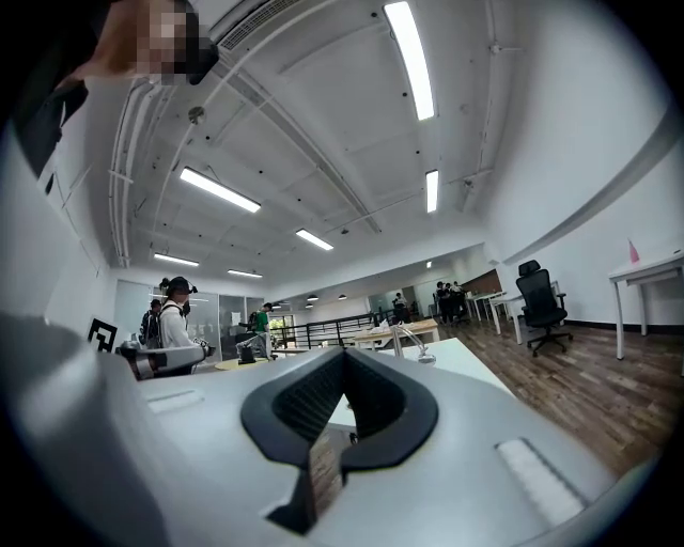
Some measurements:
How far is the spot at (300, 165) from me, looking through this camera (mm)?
That's 2447 mm.
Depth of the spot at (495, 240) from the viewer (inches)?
120.9 in.
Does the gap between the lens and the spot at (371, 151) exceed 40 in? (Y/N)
Y
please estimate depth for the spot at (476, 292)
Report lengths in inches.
Approximately 203.4 in.
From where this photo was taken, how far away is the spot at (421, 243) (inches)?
It's about 166.6 in away.
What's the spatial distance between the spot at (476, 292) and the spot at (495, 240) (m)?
~2.938 m
